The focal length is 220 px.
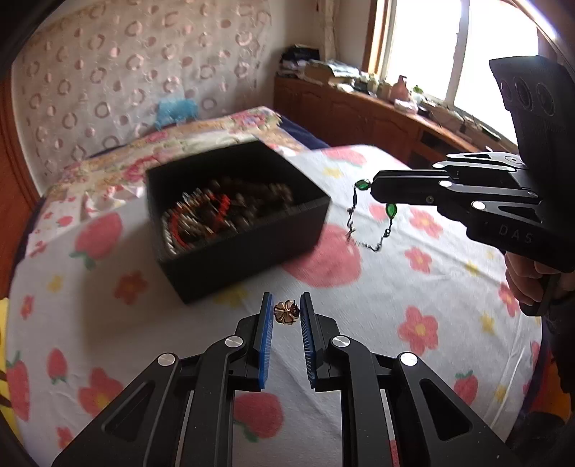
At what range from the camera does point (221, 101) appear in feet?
5.317

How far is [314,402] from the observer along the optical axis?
11.5 cm

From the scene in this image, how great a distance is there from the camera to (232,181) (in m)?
0.216

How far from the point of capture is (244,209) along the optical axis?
0.630 ft

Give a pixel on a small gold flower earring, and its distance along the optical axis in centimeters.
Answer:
(285,312), 12.0 centimeters

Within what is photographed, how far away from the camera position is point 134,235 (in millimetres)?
192

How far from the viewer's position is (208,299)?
158 millimetres

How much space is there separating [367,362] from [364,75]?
6.453 feet

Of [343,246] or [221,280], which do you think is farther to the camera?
[343,246]

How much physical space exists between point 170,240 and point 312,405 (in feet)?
0.549

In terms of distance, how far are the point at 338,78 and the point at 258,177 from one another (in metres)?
1.632

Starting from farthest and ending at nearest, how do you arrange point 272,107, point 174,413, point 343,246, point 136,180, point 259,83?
point 272,107 > point 259,83 > point 136,180 > point 343,246 > point 174,413

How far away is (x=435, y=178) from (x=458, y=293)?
0.494 feet

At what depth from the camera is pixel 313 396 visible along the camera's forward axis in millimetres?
118

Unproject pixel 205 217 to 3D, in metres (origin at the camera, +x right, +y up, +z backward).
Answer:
(-0.073, 0.024, -0.189)

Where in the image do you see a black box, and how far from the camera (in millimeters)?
(251,247), 146 millimeters

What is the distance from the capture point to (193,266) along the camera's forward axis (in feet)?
0.414

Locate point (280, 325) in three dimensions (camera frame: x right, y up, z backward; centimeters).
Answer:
(-0.4, -5.8, -15.2)

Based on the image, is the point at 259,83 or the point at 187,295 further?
the point at 259,83
